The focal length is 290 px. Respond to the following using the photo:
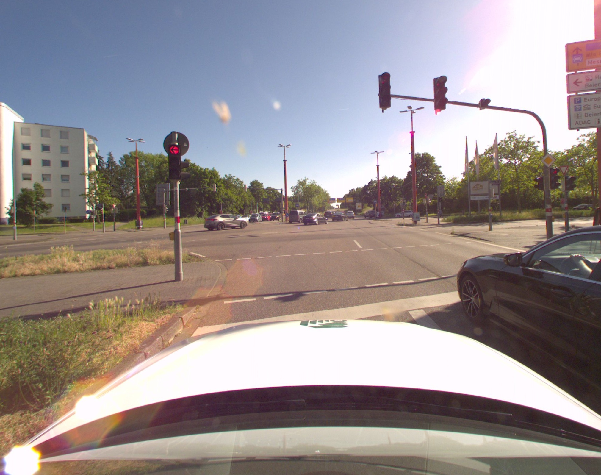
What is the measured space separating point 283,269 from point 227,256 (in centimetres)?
369

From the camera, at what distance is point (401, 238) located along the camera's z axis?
15629 mm

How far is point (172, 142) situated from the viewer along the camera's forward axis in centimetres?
710

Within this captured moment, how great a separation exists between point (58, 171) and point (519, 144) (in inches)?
3012

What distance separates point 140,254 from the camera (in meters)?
10.0

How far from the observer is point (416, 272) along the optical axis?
23.3 ft

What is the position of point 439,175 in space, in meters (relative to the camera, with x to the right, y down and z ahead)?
(32.75, -14.38, 64.33)

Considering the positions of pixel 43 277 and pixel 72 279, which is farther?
pixel 43 277

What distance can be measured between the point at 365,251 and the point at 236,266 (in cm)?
503

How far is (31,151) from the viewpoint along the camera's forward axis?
182 feet

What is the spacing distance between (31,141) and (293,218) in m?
53.0

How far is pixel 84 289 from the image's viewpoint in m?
6.85

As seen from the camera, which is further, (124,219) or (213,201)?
(213,201)

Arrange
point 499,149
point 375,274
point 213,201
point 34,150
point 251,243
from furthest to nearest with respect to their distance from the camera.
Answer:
1. point 213,201
2. point 34,150
3. point 499,149
4. point 251,243
5. point 375,274

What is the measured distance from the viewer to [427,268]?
7607 mm

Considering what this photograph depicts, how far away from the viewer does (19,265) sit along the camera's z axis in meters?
9.22

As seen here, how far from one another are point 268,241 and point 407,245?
278 inches

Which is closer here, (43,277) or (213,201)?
(43,277)

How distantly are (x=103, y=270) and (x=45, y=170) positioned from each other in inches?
2538

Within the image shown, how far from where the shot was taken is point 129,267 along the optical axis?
31.4 feet

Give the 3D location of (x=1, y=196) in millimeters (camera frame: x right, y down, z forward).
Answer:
(-49599, -6909, 51370)

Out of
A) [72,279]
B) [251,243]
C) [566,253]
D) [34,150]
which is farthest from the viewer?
[34,150]

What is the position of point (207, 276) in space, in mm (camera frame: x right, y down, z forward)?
(-2279, 938, 7528)
